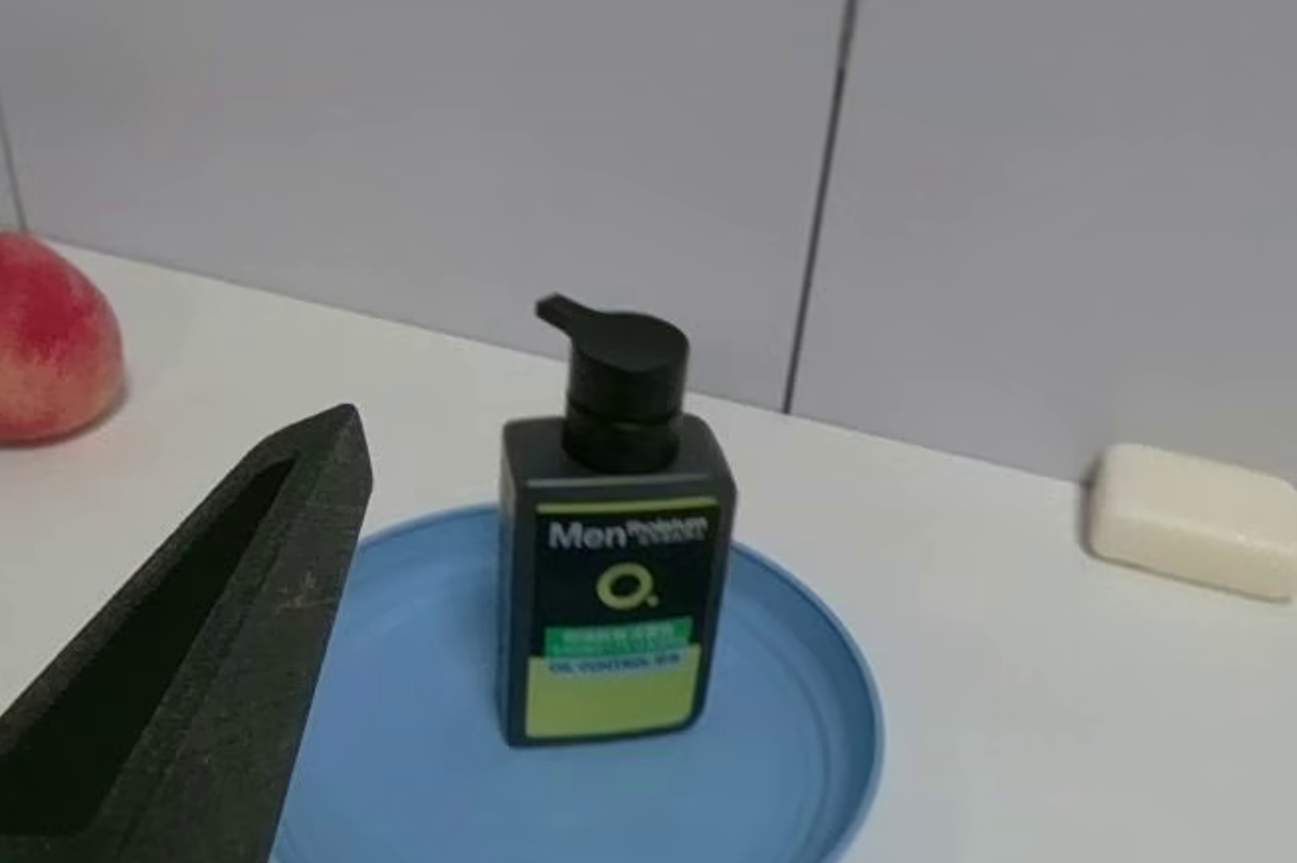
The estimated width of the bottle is 6.4 cm.
